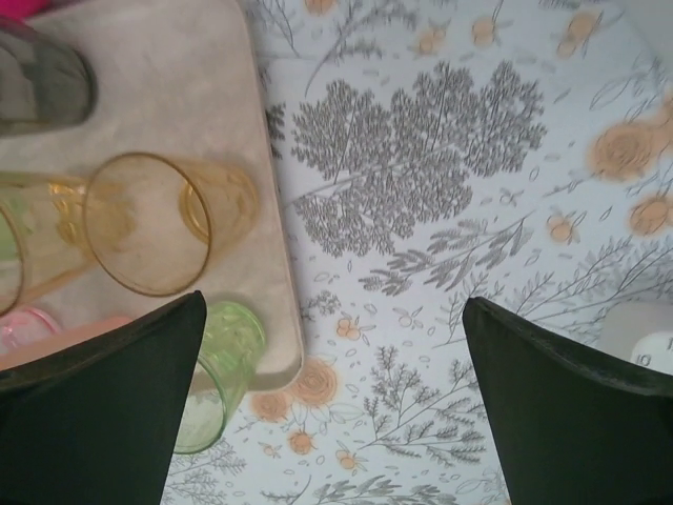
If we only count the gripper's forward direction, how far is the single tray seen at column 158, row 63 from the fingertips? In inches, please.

~7.0 in

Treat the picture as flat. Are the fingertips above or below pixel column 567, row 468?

Above

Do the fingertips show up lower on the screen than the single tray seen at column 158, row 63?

Yes

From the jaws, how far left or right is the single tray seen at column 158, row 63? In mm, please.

Left by 114 mm

